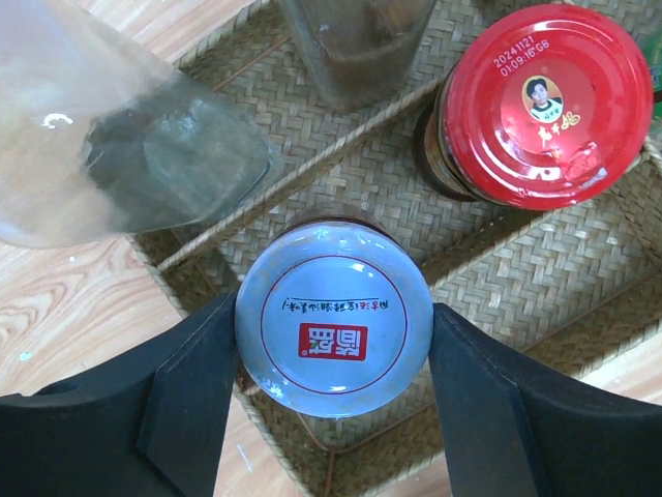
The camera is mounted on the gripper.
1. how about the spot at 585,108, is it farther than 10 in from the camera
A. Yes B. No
B.
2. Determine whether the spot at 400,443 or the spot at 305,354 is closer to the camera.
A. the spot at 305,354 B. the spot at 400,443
A.
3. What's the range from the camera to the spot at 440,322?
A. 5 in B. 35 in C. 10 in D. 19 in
A.
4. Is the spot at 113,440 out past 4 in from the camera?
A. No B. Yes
A.
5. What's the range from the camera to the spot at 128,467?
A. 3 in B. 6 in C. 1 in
A.
